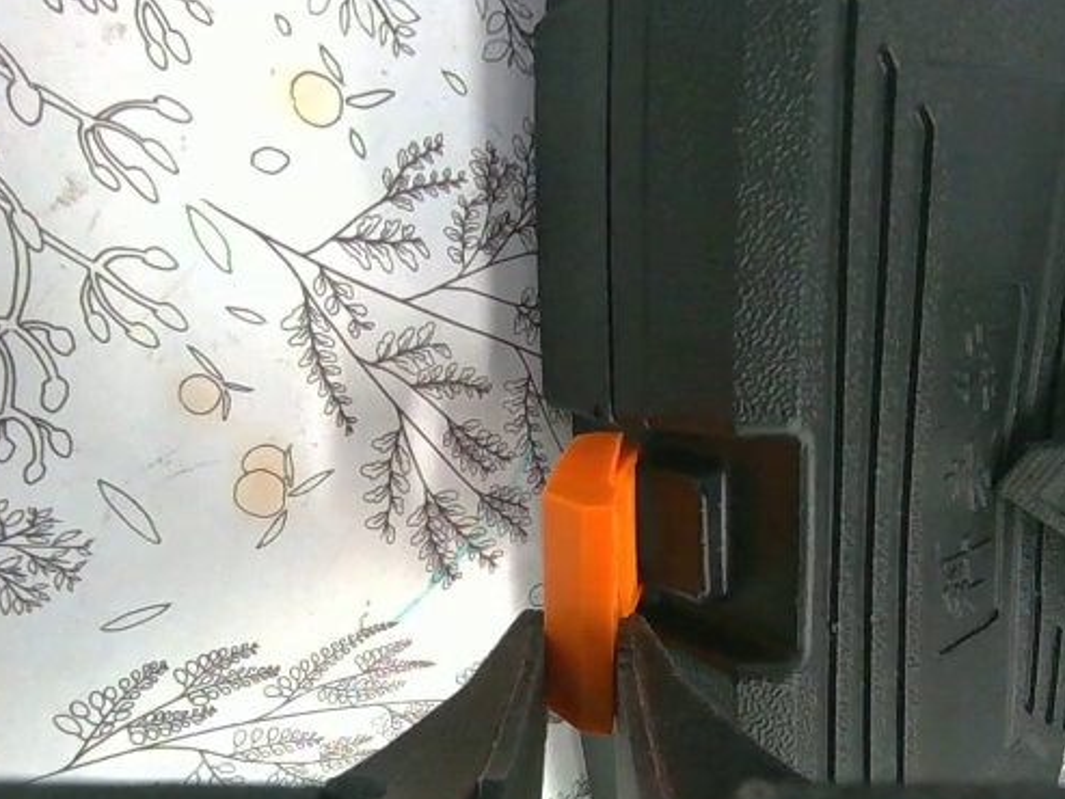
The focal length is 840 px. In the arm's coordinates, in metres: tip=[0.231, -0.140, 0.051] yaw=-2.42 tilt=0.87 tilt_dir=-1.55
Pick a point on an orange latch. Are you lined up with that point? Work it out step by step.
Orange latch: at (590, 491)
Spot straight below the gripper: (462, 570)
Error right in the picture ≈ -0.007 m (measured parallel to the ground, though from here the point appears right of the landing spot)
Error up in the picture ≈ 0.028 m
Picture right, in the arm's axes = (cos(yaw), sin(yaw)) = (cos(-2.42), sin(-2.42)) = (-0.751, -0.661)
Picture up, in the arm's axes = (-sin(yaw), cos(yaw)) = (0.661, -0.751)
Move = error right × picture right + error up × picture up = -0.007 × (-0.751, -0.661) + 0.028 × (0.661, -0.751) = (0.024, -0.016) m
New position = tip + move = (0.231, -0.140) + (0.024, -0.016) = (0.255, -0.156) m
Length of the move = √(0.024² + (-0.016)²) = 0.029 m
Lined up (within 0.02 m)? 0.029 ≥ 0.02, so no
